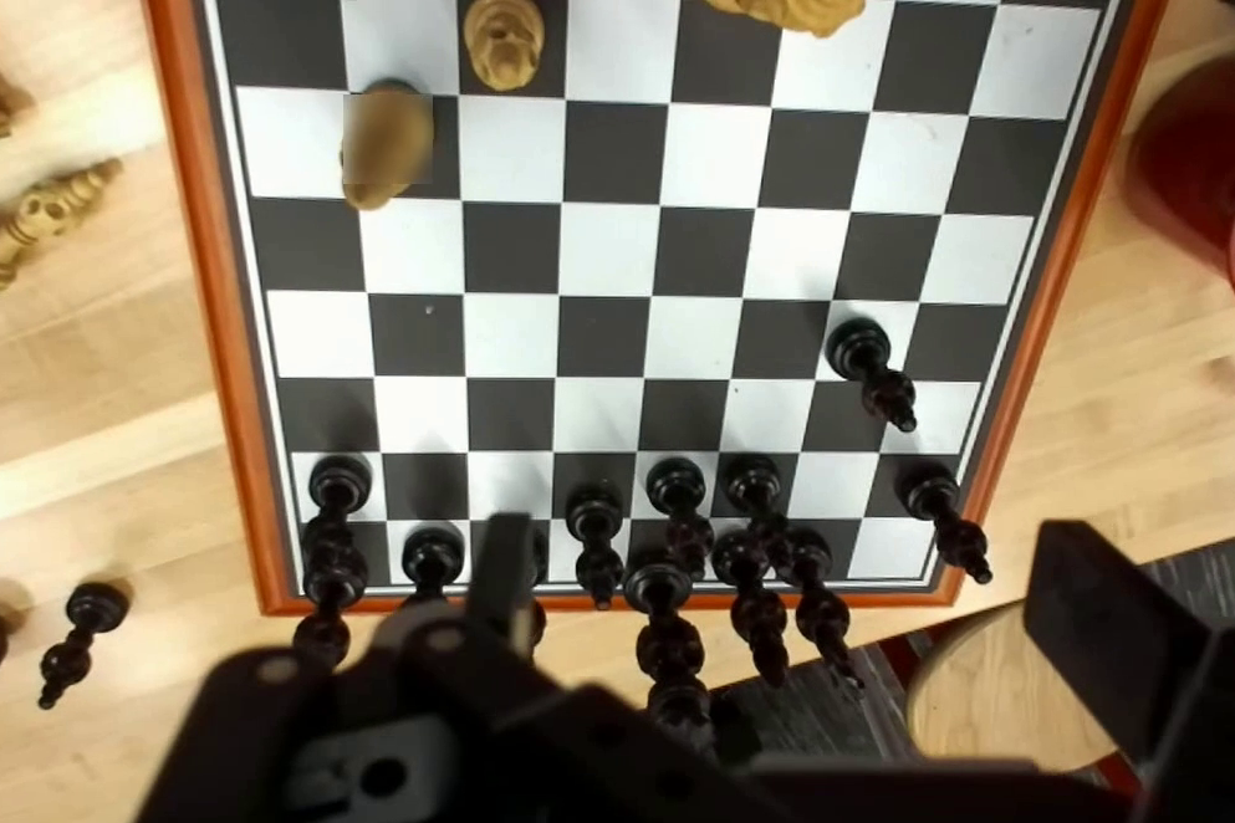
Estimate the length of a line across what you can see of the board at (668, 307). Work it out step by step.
Actual size ≈ 36.3 cm
Edges: (208, 307), (1054, 307)
Size in the image = 1054 - 208 = 846 px
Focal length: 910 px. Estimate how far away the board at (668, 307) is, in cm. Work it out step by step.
Depth = focal length · actual size / size in the image = 910 · 36.3 / 846 = 39.0 cm
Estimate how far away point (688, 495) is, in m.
0.429
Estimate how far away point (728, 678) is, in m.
0.543
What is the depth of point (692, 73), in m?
0.339
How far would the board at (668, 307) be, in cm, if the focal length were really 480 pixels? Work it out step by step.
Depth = focal length · actual size / size in the image = 480 · 36.3 / 846 = 20.6 cm
